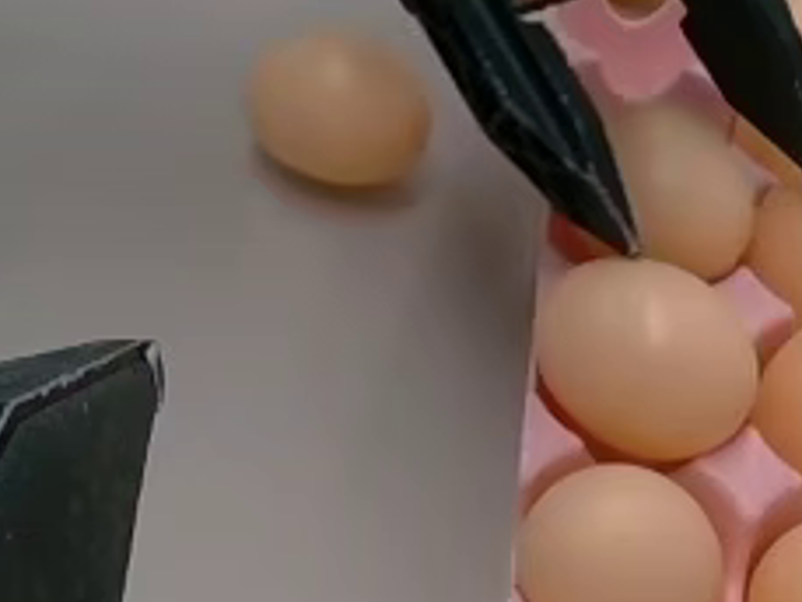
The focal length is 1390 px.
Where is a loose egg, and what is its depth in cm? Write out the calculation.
Pixel: (334, 106)
Endpoints: (247, 88), (430, 134)
Size in pixels = √((430 - 247)² + (134 - 88)²) = 189 px
Actual size ≈ 4.8 cm
Depth = focal length · actual size / size in pixels = 1390 · 4.8 / 189 = 35.3 cm
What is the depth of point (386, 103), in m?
0.347
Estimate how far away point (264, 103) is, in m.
0.348
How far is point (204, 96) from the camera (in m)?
0.382
